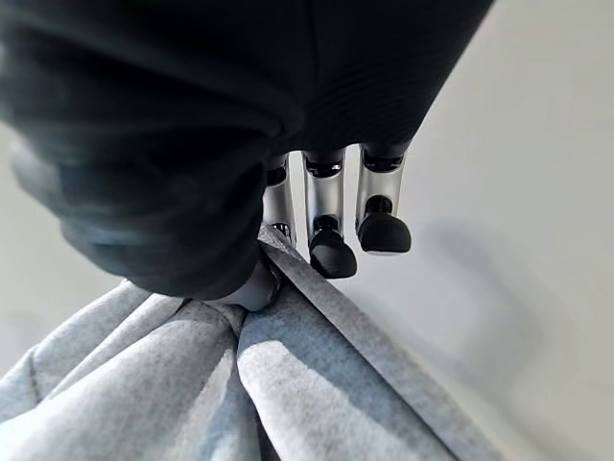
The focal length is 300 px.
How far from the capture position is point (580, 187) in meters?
0.340

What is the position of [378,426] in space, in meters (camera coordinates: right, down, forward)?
(0.022, 0.046, 0.078)

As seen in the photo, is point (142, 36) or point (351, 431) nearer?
point (142, 36)

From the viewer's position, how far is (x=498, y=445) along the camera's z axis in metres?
0.370

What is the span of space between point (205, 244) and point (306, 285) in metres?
0.042

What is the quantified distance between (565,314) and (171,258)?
0.440m

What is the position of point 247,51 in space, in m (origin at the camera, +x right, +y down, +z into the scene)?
(-0.008, -0.035, 0.054)

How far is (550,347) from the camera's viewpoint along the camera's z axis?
0.347 meters

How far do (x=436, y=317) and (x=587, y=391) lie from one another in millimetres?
165

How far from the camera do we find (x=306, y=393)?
0.084 metres

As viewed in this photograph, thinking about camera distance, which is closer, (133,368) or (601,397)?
(133,368)

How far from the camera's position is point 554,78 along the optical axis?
0.345 metres

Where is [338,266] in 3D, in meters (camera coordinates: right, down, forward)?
(0.018, 0.009, 0.121)

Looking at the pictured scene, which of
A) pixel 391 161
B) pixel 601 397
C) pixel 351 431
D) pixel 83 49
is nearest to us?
pixel 83 49

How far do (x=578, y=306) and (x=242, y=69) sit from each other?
44.2 cm

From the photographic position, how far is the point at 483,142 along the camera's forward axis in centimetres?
38.0

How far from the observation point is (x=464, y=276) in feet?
1.310

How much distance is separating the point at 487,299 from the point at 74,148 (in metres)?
0.446

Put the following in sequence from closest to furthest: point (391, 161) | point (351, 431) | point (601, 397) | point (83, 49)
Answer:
1. point (83, 49)
2. point (351, 431)
3. point (391, 161)
4. point (601, 397)

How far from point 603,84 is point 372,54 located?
1.437ft

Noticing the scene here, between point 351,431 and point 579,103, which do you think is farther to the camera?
point 579,103

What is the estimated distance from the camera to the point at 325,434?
7.7 centimetres

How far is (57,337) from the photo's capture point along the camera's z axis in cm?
9.2
